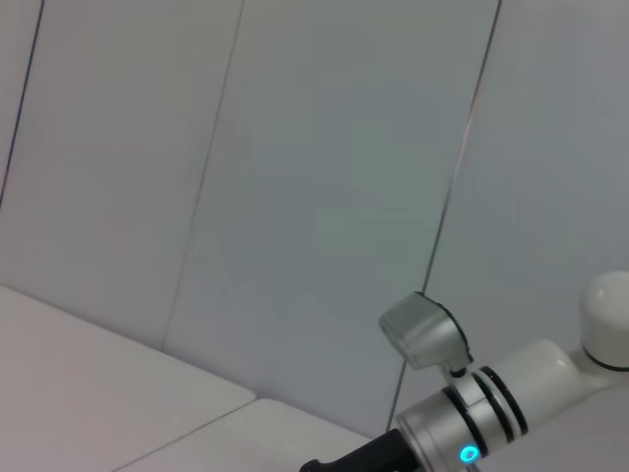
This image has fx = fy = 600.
Q1. how much deeper in the frame is the spot at pixel (208, 298) than the spot at pixel (512, 419)
A1. By about 503 mm.

Q2. The spot at pixel (547, 268) vs the spot at pixel (31, 84): is the first one farther from the camera?
A2. No.

Q3. Please report the distance between the lens and the spot at pixel (158, 135).
A3. Maybe 1004 mm.

Q4. Tell me how far into the scene the spot at pixel (96, 149) sits, measured from the camera.
A4. I'd estimate 1048 mm.

Q5. Camera-to-spot at pixel (173, 185) range?
A5. The depth is 993 mm.

Q6. Between the spot at pixel (158, 135) and the spot at pixel (96, 149), what's the distance?
A6. Estimated: 127 mm.

Q7. Measure how far the spot at pixel (173, 185) and the spot at pixel (512, 419) are from each other.
A7. ~691 mm

